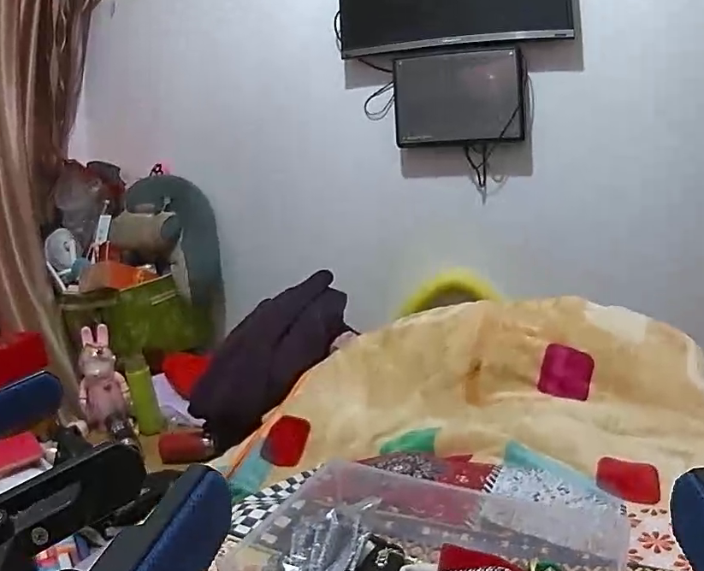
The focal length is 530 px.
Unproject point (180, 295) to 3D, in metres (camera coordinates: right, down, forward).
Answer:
(-0.633, 0.028, 1.884)

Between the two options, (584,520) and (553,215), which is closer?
(584,520)

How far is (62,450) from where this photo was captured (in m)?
0.828

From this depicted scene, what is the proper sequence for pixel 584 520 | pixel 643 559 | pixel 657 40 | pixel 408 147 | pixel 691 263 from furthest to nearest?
1. pixel 408 147
2. pixel 691 263
3. pixel 657 40
4. pixel 643 559
5. pixel 584 520

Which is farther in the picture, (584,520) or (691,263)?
(691,263)

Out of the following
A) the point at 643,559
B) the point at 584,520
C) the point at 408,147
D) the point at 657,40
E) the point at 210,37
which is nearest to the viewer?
the point at 584,520

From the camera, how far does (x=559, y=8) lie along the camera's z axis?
4.241 feet

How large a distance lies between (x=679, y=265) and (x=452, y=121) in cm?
82.1

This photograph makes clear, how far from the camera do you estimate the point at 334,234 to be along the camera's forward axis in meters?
1.824

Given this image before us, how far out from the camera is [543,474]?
551 millimetres

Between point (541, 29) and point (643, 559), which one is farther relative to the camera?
point (541, 29)

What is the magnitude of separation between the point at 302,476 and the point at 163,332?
132.2 cm

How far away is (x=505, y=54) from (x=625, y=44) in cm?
36.7

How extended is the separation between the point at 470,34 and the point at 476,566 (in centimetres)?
146.6

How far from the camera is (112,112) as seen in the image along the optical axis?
2.108m

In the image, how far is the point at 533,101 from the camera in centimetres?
145.7

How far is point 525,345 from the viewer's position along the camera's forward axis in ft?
2.688

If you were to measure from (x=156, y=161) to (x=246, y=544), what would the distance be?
2004 mm

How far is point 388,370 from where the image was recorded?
90.4cm

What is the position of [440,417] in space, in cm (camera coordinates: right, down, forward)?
(13.1, 20.1, 77.9)

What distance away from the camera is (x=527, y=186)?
1530 millimetres

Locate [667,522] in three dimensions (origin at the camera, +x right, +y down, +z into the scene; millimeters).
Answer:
(344, 264, 468)

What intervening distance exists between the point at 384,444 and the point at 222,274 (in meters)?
1.429
